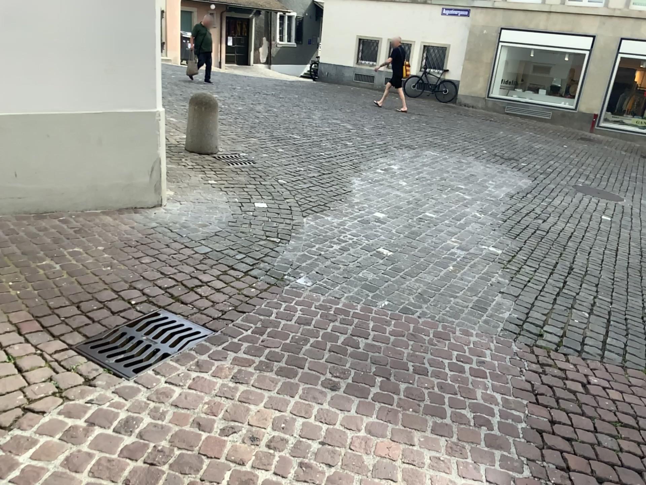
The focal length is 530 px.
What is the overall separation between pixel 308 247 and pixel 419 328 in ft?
4.14

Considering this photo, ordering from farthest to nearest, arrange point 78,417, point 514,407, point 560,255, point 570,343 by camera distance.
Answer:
point 560,255 → point 570,343 → point 514,407 → point 78,417

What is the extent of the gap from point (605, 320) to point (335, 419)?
243 centimetres

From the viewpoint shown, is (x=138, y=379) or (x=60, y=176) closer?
(x=138, y=379)

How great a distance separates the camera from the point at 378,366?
261 cm

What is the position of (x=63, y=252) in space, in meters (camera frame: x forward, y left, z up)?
(3.26, 1.55, -0.06)

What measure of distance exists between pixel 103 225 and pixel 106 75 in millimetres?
1045

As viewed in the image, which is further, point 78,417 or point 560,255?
point 560,255

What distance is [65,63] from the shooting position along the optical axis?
3.57 meters

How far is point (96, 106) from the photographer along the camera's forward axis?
3.78 meters

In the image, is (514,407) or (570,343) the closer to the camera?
(514,407)

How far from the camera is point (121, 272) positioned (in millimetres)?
3166

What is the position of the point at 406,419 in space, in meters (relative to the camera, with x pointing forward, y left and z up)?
(2.24, -0.37, -0.74)

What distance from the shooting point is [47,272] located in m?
2.99

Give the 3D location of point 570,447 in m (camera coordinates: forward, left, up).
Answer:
(2.24, -1.06, -0.86)

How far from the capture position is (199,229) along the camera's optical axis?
402 centimetres

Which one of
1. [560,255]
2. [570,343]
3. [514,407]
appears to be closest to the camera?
[514,407]

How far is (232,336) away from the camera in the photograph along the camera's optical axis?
268 cm

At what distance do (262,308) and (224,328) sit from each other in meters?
0.33

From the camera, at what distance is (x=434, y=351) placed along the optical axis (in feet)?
9.30

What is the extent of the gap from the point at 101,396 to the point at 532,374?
2084 mm

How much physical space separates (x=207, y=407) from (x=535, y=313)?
7.81ft

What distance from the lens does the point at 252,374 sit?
239 cm
